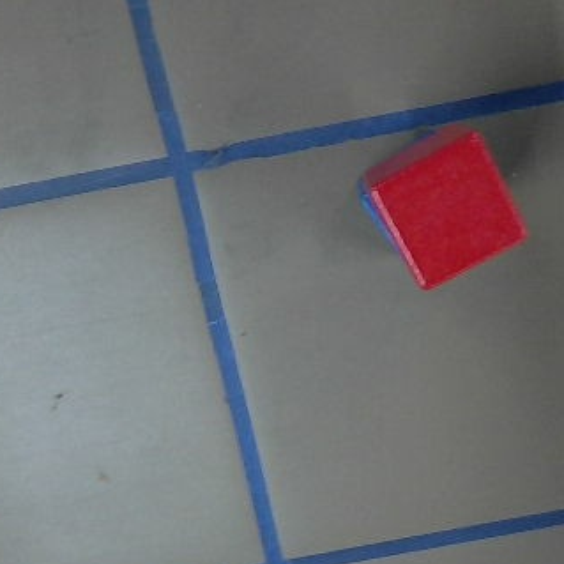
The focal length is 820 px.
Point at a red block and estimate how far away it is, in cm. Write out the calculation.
Pixel: (439, 197)
Opposite edges: (387, 234), (499, 177)
Size in the image = √((499 - 387)² + (234 - 177)²) = 126 px
Real size ≈ 5.4 cm
Depth = focal length × real size / size in the image = 820 × 5.4 / 126 = 35.1 cm
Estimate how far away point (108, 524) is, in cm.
47.1
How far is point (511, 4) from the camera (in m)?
0.40
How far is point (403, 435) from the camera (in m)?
0.46
